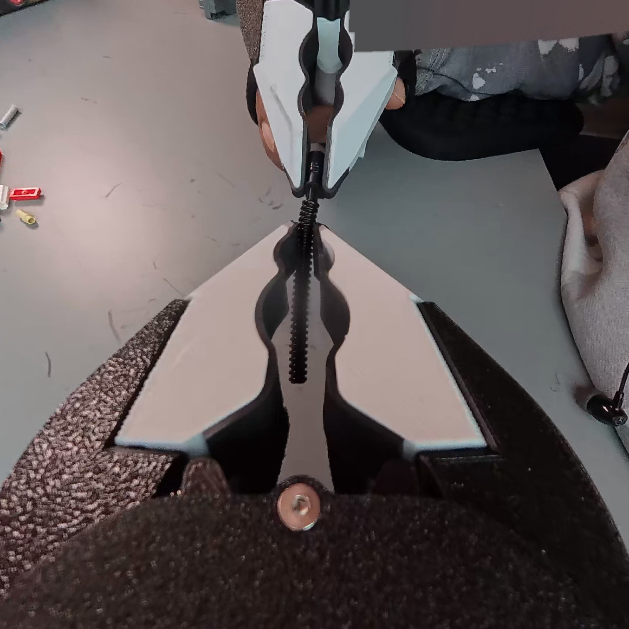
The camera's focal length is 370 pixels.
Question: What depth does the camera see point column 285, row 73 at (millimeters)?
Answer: 152 millimeters or so.

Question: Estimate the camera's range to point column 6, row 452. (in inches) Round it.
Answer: I'd estimate 7 inches.

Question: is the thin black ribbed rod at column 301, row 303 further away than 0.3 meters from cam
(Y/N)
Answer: N

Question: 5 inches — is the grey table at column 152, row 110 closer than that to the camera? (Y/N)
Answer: N

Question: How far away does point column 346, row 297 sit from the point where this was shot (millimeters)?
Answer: It's about 98 millimeters away.

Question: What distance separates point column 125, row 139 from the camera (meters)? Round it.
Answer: The depth is 0.27 meters.

